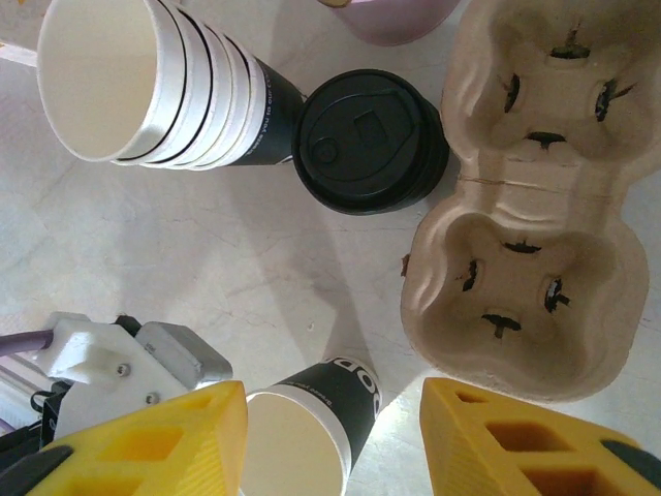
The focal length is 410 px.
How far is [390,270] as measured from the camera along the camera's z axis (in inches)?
12.68

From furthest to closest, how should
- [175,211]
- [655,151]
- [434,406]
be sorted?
1. [175,211]
2. [655,151]
3. [434,406]

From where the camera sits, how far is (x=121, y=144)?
18.8 centimetres

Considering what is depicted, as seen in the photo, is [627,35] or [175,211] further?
[175,211]

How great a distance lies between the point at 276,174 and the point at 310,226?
57mm

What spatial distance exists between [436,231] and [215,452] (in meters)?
0.18

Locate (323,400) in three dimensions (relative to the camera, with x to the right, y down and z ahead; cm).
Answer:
(-0.1, 9.5, 25.5)

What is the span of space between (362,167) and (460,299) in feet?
0.33

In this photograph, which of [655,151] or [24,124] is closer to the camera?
[655,151]

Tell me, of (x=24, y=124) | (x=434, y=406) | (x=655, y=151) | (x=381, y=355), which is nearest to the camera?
(x=434, y=406)

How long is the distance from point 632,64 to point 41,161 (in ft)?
1.97

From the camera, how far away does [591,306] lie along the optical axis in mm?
194

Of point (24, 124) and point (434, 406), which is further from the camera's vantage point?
point (24, 124)

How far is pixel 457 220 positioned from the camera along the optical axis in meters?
0.23

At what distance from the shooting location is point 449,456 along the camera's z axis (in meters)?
0.07

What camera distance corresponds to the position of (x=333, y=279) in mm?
345

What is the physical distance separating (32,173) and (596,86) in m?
0.61

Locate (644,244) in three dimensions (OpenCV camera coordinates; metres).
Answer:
(0.198, -0.003, 0.249)

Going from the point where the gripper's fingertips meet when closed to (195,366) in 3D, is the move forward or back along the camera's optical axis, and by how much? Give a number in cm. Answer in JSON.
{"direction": "forward", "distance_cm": 7.8}

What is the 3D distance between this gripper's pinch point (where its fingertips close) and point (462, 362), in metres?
0.15

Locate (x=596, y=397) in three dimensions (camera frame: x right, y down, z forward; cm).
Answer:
(18.0, 9.8, 26.7)

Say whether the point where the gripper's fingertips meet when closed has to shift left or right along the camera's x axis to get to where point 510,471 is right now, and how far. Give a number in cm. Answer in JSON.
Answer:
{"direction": "right", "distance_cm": 2.4}

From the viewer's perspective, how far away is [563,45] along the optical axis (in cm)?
21.9

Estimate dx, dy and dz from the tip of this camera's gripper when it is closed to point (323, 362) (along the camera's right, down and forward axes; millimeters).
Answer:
(-3, 55, 233)

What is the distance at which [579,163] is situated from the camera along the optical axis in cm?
19.2

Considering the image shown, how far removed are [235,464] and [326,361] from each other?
25.3 cm

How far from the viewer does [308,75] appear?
1.107 ft
